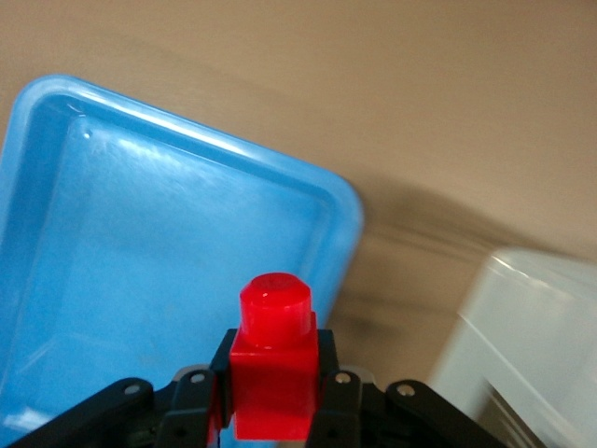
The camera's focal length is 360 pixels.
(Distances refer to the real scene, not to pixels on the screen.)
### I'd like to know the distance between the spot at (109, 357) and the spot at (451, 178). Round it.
0.32 m

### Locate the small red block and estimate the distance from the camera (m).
(273, 377), 0.13 m

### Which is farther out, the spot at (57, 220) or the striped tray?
I don't see any striped tray in this image.

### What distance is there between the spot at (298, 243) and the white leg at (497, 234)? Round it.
I'd need a view that shows the white leg, and this one doesn't.

